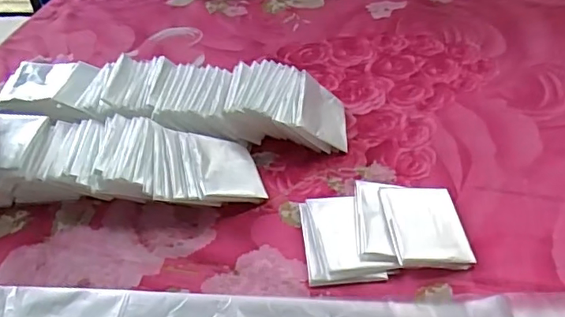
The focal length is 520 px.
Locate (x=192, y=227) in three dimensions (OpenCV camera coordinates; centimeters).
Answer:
(-8.2, 6.2, 47.4)

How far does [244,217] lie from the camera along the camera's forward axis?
1.580ft

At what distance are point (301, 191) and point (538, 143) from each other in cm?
24.5

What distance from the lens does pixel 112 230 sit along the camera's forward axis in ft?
1.56

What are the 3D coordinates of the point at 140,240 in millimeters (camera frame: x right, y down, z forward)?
(-126, 72, 464)

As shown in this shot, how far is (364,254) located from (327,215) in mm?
49

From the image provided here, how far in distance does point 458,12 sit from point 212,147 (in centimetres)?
42.9

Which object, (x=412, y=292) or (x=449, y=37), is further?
(x=449, y=37)

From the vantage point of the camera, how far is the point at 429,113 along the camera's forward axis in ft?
1.89

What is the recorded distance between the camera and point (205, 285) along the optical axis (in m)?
0.43

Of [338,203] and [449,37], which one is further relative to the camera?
[449,37]

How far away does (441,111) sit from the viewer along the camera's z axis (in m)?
0.57

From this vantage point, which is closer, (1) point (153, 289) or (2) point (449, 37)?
(1) point (153, 289)

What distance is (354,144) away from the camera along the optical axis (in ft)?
1.78

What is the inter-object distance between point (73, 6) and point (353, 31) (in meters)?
0.45

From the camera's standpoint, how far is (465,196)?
1.572 ft

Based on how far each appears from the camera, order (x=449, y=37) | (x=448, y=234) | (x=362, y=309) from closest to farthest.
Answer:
(x=362, y=309), (x=448, y=234), (x=449, y=37)

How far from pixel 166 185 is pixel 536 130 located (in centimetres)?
37.7

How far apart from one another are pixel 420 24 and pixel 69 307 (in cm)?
55.4

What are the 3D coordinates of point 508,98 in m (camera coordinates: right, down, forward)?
(0.252, -0.067, 0.585)

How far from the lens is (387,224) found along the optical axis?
1.463 feet

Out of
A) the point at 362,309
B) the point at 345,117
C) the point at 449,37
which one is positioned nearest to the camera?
the point at 362,309

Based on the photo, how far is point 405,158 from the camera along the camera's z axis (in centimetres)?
52.5
